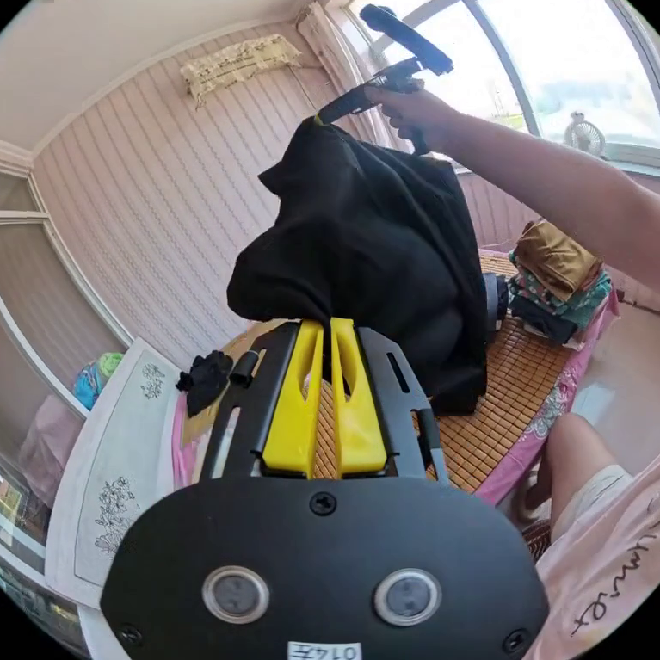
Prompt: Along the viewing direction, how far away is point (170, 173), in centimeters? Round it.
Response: 154

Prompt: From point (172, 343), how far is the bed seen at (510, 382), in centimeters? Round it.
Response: 266

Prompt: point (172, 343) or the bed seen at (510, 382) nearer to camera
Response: bed seen at (510, 382)

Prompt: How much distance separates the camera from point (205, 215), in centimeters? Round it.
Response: 181

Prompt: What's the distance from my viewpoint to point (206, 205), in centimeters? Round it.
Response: 178

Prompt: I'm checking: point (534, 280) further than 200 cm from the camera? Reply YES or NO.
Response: NO.

